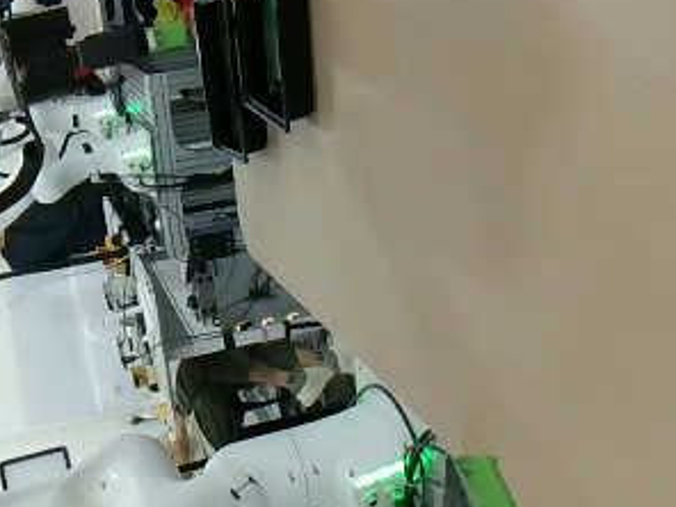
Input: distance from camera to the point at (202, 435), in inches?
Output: That's 118.7 inches.
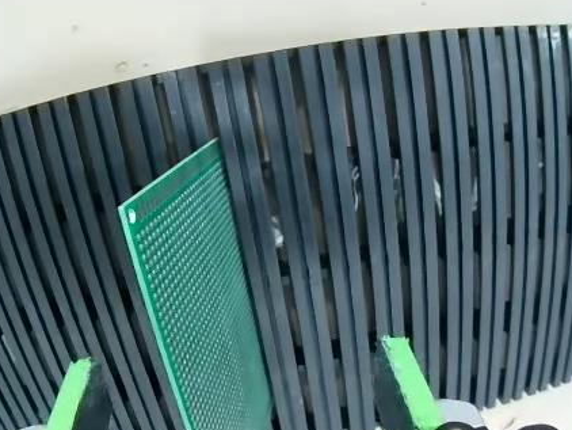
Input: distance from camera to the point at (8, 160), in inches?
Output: That's 6.6 inches.
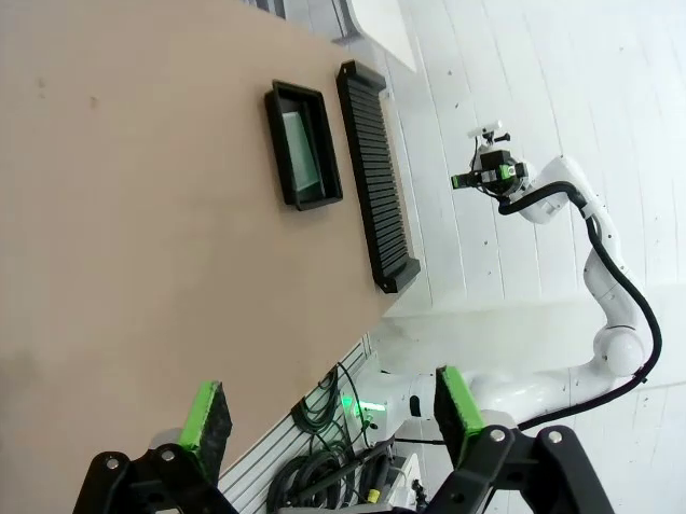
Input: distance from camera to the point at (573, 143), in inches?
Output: That's 61.4 inches.
